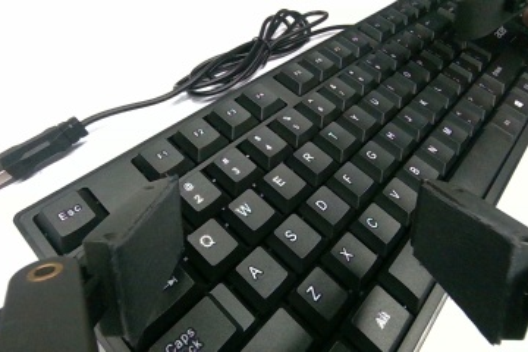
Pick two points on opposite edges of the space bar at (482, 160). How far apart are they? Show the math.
Real size ≈ 1.6 cm
Edge pixels: (470, 152), (498, 170)
Size in the image = √((498 − 470)² + (170 − 152)²) = 33 px
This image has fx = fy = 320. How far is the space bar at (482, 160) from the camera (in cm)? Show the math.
Depth = focal length × real size ÷ size in the image = 320 × 1.6 ÷ 33 = 15.5 cm
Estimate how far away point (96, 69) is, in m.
0.18
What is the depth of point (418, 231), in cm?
8.7
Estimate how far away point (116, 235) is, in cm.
6.2
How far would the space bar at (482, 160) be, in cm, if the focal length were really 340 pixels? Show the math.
Depth = focal length × real size ÷ size in the image = 340 × 1.6 ÷ 33 = 16.5 cm
